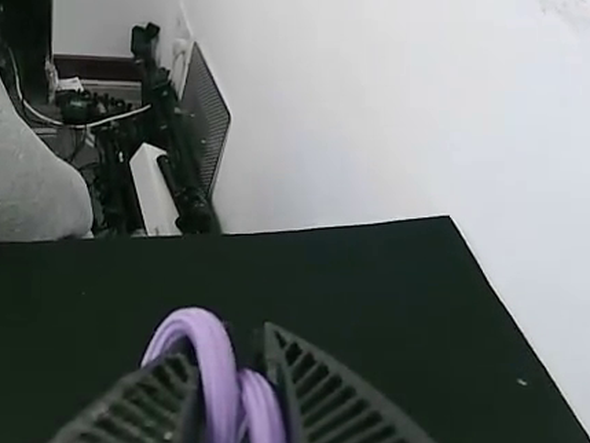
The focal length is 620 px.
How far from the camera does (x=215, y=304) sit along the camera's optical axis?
45.8 cm

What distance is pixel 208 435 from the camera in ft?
0.358

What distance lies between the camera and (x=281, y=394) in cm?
11.1

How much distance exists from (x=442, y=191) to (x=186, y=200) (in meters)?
0.706

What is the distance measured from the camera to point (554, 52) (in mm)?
443

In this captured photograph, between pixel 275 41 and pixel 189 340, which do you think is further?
pixel 275 41

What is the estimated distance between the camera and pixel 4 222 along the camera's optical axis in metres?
0.534

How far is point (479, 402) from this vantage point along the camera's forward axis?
44.9cm

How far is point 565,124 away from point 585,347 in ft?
0.527

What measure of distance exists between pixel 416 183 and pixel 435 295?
15.1cm

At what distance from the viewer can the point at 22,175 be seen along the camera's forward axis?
0.523m

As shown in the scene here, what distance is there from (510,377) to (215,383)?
0.409m

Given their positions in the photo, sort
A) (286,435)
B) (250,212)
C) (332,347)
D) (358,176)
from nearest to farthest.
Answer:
1. (286,435)
2. (332,347)
3. (358,176)
4. (250,212)

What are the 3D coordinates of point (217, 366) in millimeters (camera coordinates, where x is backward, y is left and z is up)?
(-112, 14, -26)

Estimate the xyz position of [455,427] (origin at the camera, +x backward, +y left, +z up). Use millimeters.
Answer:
(-432, -112, -143)

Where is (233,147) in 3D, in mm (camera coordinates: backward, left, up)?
(-1107, 110, 131)

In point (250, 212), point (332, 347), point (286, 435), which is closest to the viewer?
point (286, 435)

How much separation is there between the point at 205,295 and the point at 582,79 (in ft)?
0.993

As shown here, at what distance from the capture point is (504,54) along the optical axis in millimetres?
488

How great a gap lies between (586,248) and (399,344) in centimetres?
14.8

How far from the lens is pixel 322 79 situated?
2.512ft

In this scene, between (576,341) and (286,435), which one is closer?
(286,435)

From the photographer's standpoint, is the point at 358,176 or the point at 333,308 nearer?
the point at 333,308
